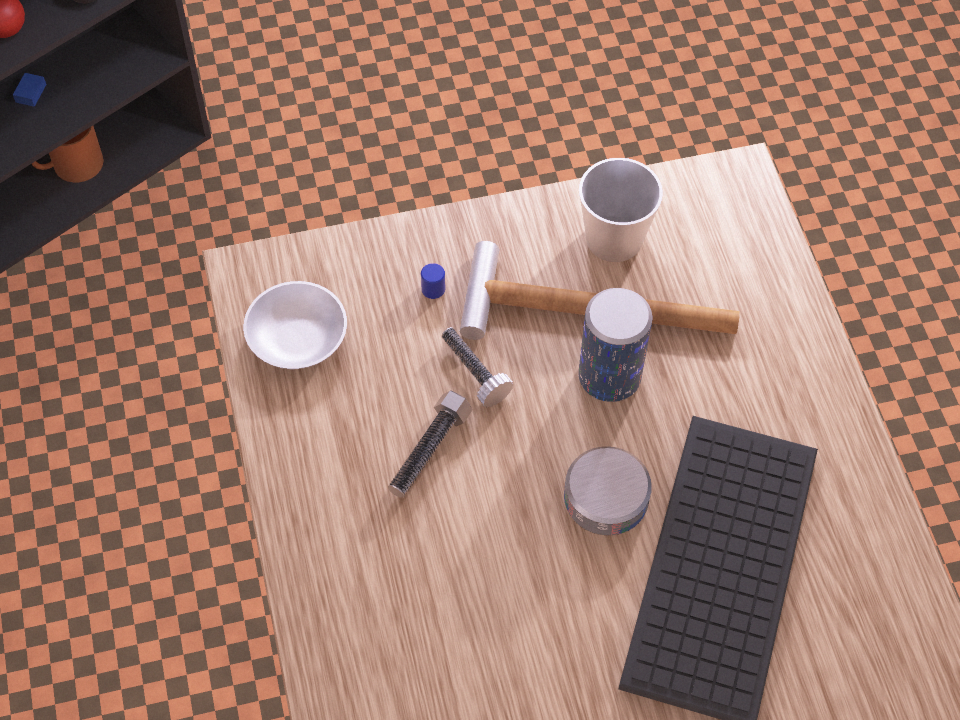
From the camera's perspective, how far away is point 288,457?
1.634 m

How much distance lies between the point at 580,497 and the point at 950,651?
380mm

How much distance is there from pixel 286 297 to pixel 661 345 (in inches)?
15.81

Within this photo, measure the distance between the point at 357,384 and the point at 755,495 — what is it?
42.3 centimetres

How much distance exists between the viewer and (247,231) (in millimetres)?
2891

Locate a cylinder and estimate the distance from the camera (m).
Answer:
(433,281), 1.706 m

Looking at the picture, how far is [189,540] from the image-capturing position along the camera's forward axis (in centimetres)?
258.0

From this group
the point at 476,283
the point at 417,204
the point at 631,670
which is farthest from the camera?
the point at 417,204

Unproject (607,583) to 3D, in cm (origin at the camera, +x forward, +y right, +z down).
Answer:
(156.6, 12.4, 21.7)

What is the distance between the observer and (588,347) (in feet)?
5.259

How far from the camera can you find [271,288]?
5.597 feet

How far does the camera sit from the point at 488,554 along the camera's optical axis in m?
1.581

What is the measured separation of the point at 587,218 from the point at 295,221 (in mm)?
1282

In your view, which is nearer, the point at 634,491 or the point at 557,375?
the point at 634,491

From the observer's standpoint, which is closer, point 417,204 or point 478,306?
point 478,306

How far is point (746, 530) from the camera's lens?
62.10 inches

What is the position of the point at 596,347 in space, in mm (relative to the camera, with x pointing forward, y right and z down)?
(1588, 115, -12)

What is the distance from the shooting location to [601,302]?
158.8cm
